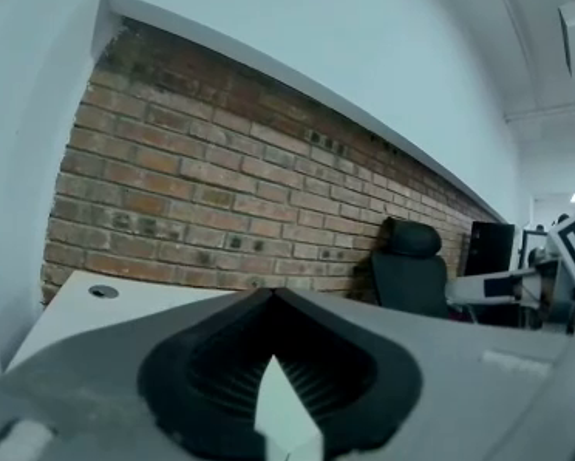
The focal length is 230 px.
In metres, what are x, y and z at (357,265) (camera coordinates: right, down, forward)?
(0.297, 0.152, 1.006)

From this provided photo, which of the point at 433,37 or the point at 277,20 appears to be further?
the point at 433,37

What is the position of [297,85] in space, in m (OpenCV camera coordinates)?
(0.039, -0.438, 0.622)

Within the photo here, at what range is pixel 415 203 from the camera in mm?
1221

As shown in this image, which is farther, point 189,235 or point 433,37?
point 433,37

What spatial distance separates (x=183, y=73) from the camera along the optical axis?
0.504m

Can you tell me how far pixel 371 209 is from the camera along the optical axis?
1.008 m

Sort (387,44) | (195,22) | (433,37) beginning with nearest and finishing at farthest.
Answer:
(195,22), (387,44), (433,37)

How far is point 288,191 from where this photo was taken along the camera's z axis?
29.85 inches

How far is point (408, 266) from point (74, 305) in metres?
1.127

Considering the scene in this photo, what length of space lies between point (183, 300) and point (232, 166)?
0.387 meters

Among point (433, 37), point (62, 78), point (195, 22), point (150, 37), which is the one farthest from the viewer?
point (433, 37)

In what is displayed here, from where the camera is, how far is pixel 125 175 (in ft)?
1.610

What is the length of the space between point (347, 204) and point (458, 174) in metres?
0.867

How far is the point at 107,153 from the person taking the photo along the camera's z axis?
0.454 meters

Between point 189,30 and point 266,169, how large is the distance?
45.4 cm

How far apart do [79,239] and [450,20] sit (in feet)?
7.852

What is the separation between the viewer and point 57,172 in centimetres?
39.7

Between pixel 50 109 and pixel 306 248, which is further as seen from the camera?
pixel 306 248

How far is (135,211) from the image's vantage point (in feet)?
1.710

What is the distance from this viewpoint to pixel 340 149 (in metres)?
0.857

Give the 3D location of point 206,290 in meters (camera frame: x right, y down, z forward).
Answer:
(-0.230, 0.179, 0.664)

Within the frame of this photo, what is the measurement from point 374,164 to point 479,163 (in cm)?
120.2
